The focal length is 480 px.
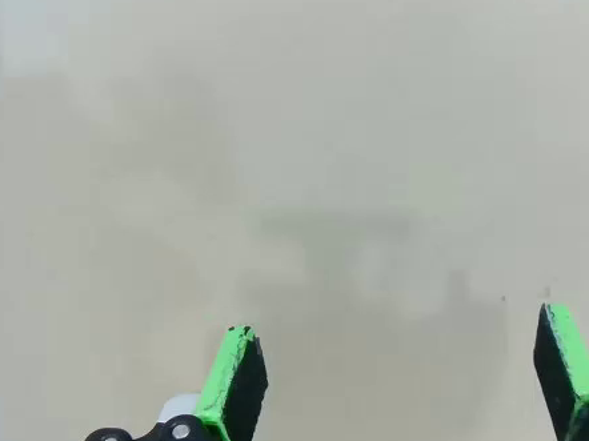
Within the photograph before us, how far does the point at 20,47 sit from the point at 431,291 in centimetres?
28.9

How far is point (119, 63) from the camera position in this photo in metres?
0.258

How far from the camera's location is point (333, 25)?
0.829 ft

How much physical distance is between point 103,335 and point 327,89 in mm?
179

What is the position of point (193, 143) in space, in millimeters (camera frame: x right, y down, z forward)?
(-54, -41, 251)

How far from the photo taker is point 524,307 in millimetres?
234

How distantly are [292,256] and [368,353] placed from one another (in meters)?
0.063

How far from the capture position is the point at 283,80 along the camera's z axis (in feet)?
0.824

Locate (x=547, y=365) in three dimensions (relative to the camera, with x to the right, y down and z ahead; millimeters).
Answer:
(65, 39, 110)

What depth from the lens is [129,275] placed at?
247 millimetres

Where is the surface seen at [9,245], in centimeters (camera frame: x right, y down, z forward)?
(-16.9, 1.5, 25.2)

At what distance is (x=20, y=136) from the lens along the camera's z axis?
25.8 centimetres

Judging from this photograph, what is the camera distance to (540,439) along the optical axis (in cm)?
22.6

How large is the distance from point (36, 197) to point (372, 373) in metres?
0.211

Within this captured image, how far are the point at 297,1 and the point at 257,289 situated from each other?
160 millimetres

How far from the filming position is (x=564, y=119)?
24.2 centimetres

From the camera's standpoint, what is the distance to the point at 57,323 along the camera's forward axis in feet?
0.811

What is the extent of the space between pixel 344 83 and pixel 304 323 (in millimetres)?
127
